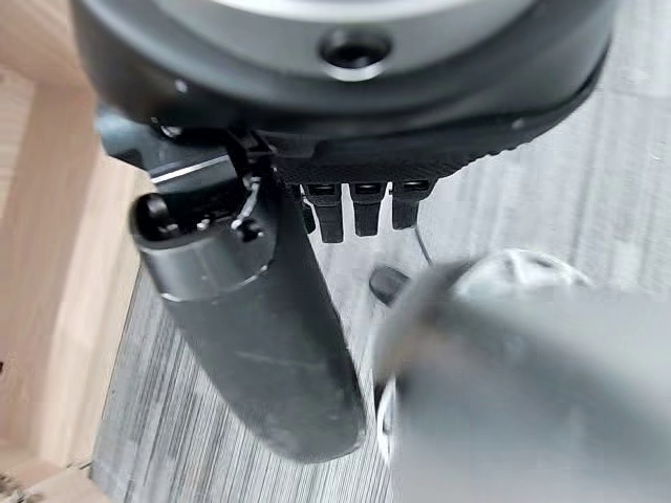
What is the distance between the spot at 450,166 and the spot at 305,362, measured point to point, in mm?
Roughly 55 mm in a straight line.
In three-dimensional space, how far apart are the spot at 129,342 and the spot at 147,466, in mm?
Estimated: 261 mm.
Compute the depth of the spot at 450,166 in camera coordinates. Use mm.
72 mm from the camera.
